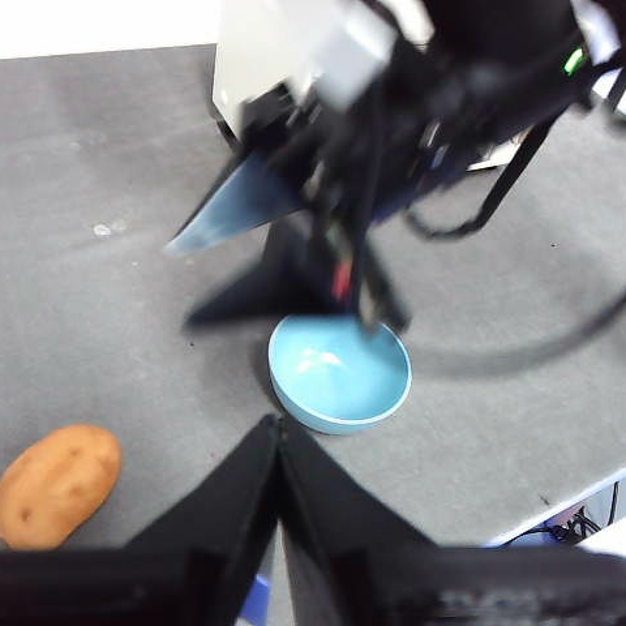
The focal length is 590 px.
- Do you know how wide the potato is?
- Around 6.3cm across.
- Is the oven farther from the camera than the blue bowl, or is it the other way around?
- Farther: the oven
